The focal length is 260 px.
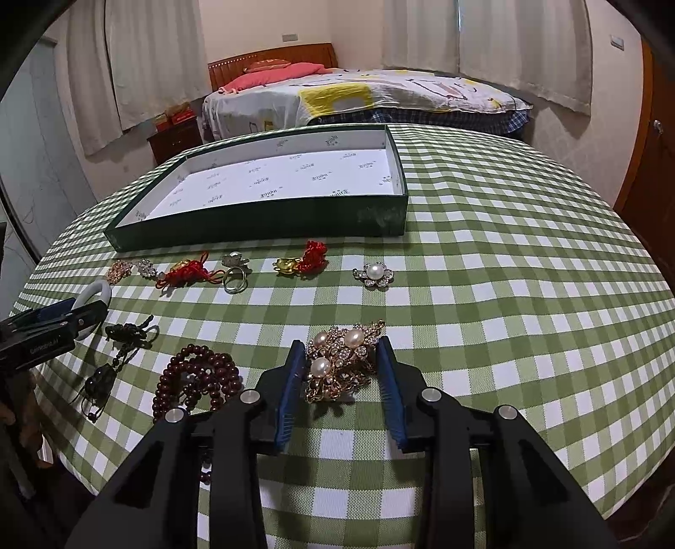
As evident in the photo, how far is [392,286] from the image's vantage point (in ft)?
0.519

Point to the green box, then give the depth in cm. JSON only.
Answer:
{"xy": [253, 220], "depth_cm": 18.6}

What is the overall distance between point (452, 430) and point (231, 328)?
0.131 m

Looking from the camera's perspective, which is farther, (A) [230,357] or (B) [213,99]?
(B) [213,99]

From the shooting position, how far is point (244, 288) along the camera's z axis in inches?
6.60

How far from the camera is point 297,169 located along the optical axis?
0.955ft

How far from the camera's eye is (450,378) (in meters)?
0.114

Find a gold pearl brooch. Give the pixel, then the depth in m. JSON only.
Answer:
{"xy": [344, 365], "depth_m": 0.115}

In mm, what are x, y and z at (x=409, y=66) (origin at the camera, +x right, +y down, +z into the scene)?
(526, -1664, 1417)

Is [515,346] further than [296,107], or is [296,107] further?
[296,107]

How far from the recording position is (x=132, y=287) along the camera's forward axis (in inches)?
7.17

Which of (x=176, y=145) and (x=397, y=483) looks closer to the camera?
(x=397, y=483)

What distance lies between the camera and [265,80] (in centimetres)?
153.0

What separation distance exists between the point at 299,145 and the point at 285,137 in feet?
0.078

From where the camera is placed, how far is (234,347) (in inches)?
5.40

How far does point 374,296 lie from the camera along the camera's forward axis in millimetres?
154

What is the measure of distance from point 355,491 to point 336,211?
16.6cm

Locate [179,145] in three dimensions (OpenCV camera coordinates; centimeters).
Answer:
(-134.8, -114.8, 162.4)

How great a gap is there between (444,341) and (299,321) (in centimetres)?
8.2
